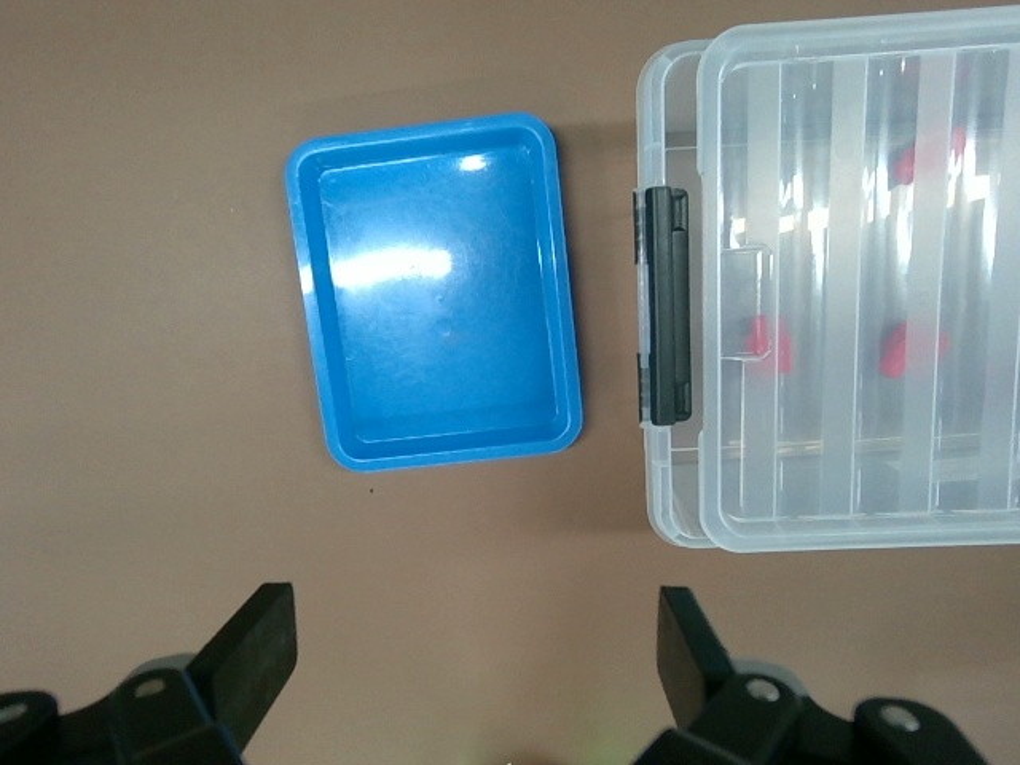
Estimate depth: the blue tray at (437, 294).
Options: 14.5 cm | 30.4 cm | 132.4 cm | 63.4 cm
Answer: 63.4 cm
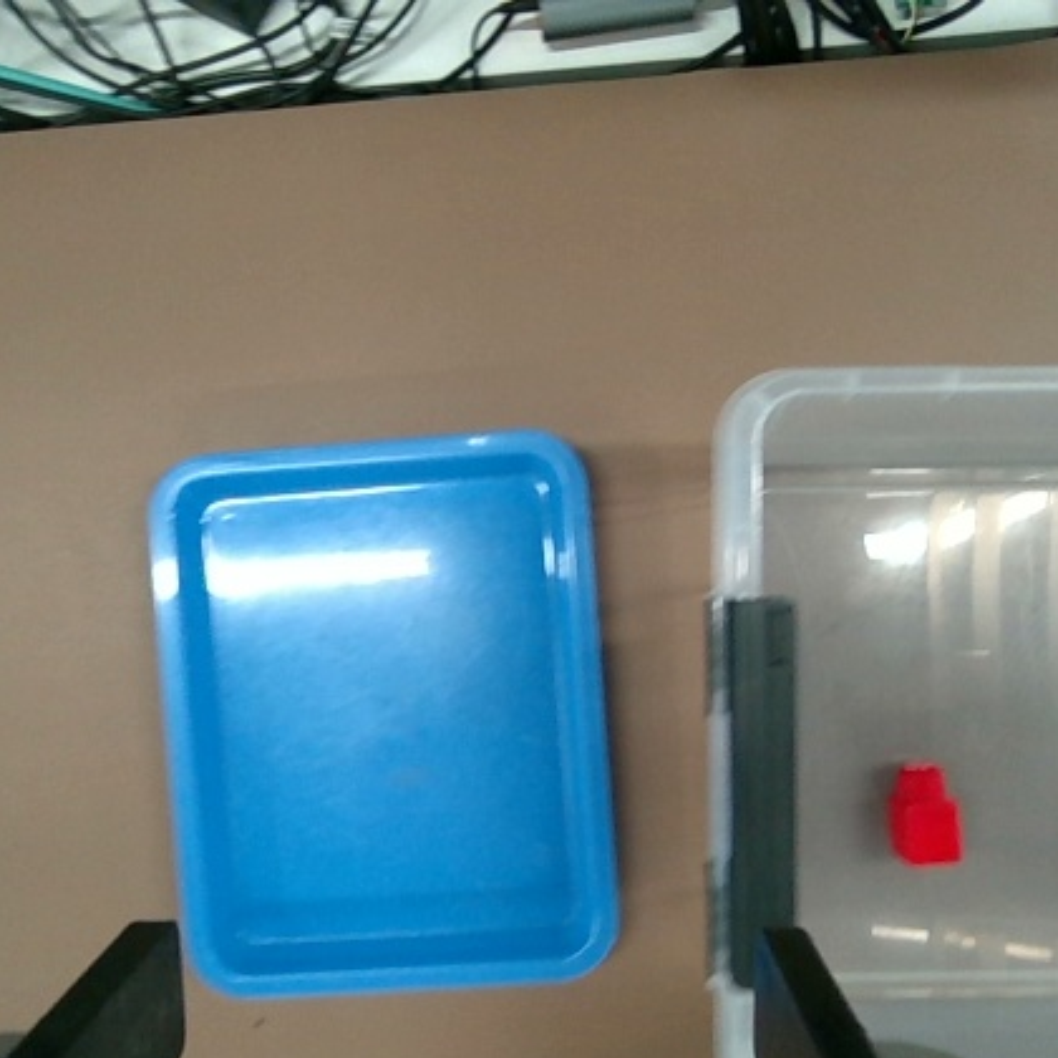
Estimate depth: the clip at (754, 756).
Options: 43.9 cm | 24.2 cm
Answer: 43.9 cm
